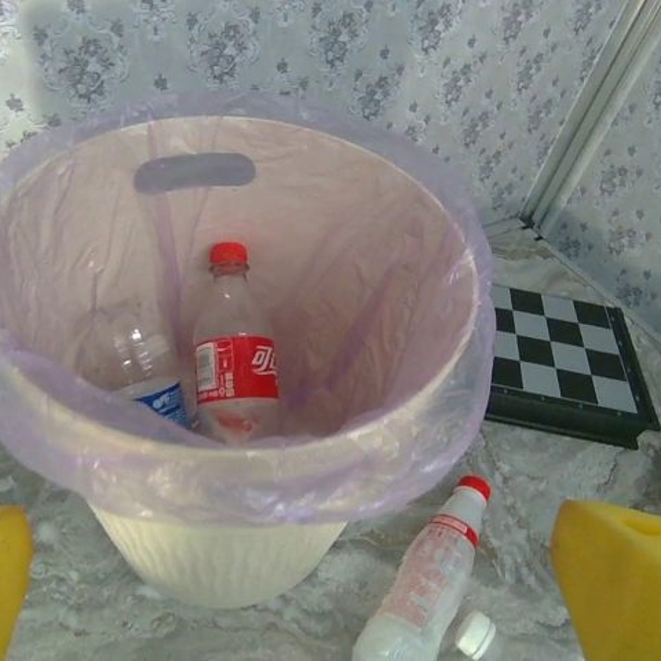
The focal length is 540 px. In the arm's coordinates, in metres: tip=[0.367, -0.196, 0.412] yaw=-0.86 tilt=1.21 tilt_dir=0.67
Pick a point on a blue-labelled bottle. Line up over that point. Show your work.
Blue-labelled bottle: pixel (139, 364)
Spot straight below the gripper: below the picture
Offset right in the picture ≈ -0.097 m
Offset up in the picture ≈ 0.249 m
Picture right, in the arm's axes = (cos(yaw), sin(yaw)) = (cos(-0.86), sin(-0.86)) = (0.652, -0.758)
Picture up, in the arm's axes = (-sin(yaw), cos(yaw)) = (0.758, 0.652)
Move = offset right · picture right + offset up · picture up = -0.097 · (0.652, -0.758) + 0.249 · (0.758, 0.652) = (0.125, 0.236) m
New position = tip + move = (0.367, -0.196) + (0.125, 0.236) = (0.492, 0.040) m
Length of the move = √(0.125² + 0.236²) = 0.267 m
Already lined up (within 0.02 m)? 0.267 ≥ 0.02, so no
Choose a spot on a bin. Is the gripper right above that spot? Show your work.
Bin: pixel (221, 552)
Spot straight below the gripper: below the picture
Offset right in the picture ≈ -0.017 m
Offset up in the picture ≈ 0.083 m
Picture right, in the arm's axes = (cos(yaw), sin(yaw)) = (cos(-0.86), sin(-0.86)) = (0.652, -0.758)
Picture up, in the arm's axes = (-sin(yaw), cos(yaw)) = (0.758, 0.652)
Move = offset right · picture right + offset up · picture up = -0.017 · (0.652, -0.758) + 0.083 · (0.758, 0.652) = (0.052, 0.067) m
New position = tip + move = (0.367, -0.196) + (0.052, 0.067) = (0.419, -0.129) m
Length of the move = √(0.052² + 0.067²) = 0.085 m
Lined up (within 0.02 m)? 0.085 ≥ 0.02, so no
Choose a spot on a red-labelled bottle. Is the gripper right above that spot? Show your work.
Red-labelled bottle: pixel (236, 364)
Spot straight below the gripper: below the picture
Offset right in the picture ≈ -0.017 m
Offset up in the picture ≈ 0.212 m
Picture right, in the arm's axes = (cos(yaw), sin(yaw)) = (cos(-0.86), sin(-0.86)) = (0.652, -0.758)
Picture up, in the arm's axes = (-sin(yaw), cos(yaw)) = (0.758, 0.652)
Move = offset right · picture right + offset up · picture up = -0.017 · (0.652, -0.758) + 0.212 · (0.758, 0.652) = (0.150, 0.151) m
New position = tip + move = (0.367, -0.196) + (0.150, 0.151) = (0.517, -0.045) m
Length of the move = √(0.150² + 0.151²) = 0.213 m
Lined up (within 0.02 m)? 0.213 ≥ 0.02, so no
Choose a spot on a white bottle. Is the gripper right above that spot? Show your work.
White bottle: pixel (428, 580)
Spot straight below the gripper: below the picture
Offset right in the picture ≈ 0.142 m
Offset up in the picture ≈ 0.110 m
Picture right, in the arm's axes = (cos(yaw), sin(yaw)) = (cos(-0.86), sin(-0.86)) = (0.652, -0.758)
Picture up, in the arm's axes = (-sin(yaw), cos(yaw)) = (0.758, 0.652)
Move = offset right · picture right + offset up · picture up = 0.142 · (0.652, -0.758) + 0.110 · (0.758, 0.652) = (0.176, -0.036) m
New position = tip + move = (0.367, -0.196) + (0.176, -0.036) = (0.543, -0.232) m
Length of the move = √(0.176² + (-0.036)²) = 0.180 m
Lined up (within 0.02 m)? 0.180 ≥ 0.02, so no
